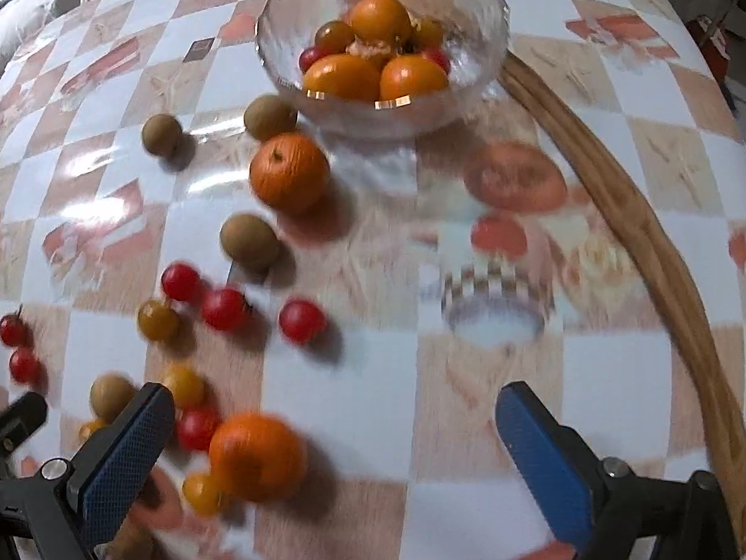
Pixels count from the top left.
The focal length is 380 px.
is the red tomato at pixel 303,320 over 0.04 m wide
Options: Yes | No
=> No
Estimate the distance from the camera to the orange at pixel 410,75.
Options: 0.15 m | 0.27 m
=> 0.15 m
